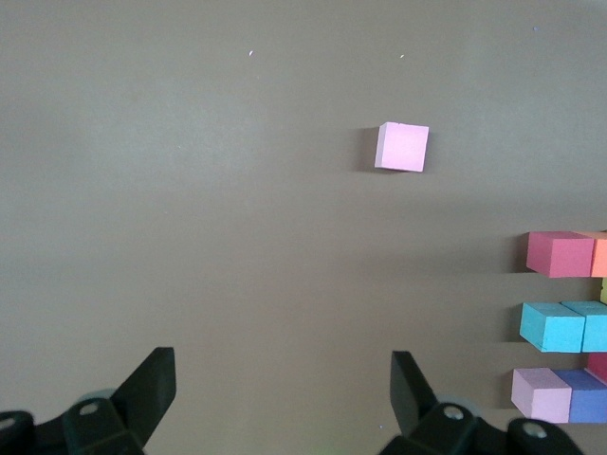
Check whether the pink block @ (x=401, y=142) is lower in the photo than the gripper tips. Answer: no
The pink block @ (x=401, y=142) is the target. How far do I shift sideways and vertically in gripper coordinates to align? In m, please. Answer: right by 0.143 m, then up by 0.155 m
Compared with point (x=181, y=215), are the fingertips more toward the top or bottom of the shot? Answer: bottom
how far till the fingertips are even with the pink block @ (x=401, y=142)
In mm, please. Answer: around 364 mm
